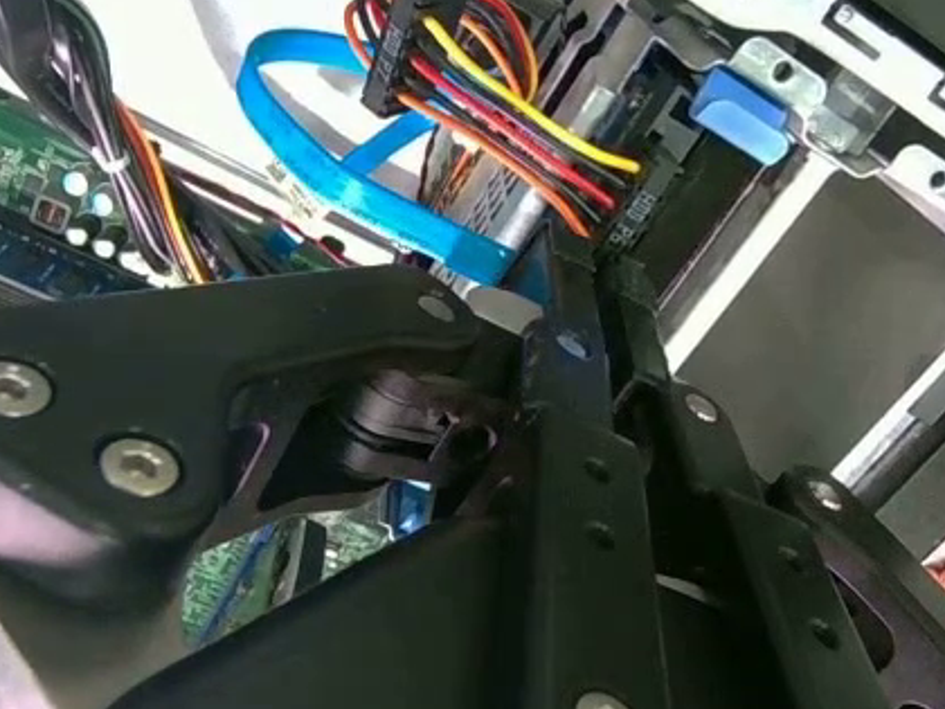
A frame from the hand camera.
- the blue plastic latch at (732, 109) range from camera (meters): 0.144
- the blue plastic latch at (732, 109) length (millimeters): 17
